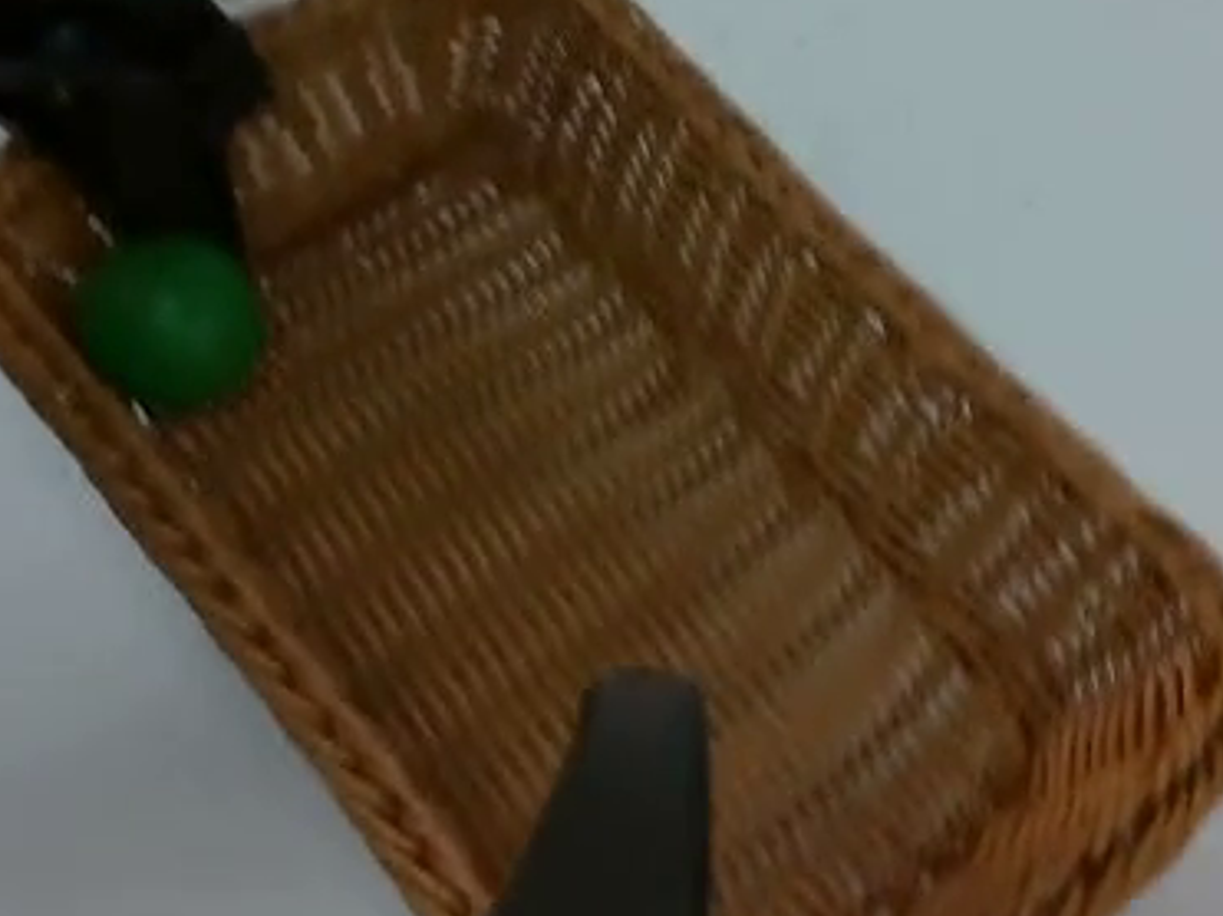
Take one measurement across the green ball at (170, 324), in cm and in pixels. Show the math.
Actual size ≈ 4.5 cm
Edge pixels: (131, 245), (209, 401)
Size in the image = √((209 − 131)² + (401 − 245)²) = 174 px
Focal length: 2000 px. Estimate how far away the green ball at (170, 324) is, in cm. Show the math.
Depth = focal length × actual size / size in the image = 2000 × 4.5 / 174 = 51.7 cm
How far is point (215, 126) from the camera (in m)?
0.500
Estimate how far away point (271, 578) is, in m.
0.524
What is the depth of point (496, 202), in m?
0.610
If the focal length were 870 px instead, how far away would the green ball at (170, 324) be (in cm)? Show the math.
Depth = focal length × actual size / size in the image = 870 × 4.5 / 174 = 22.5 cm
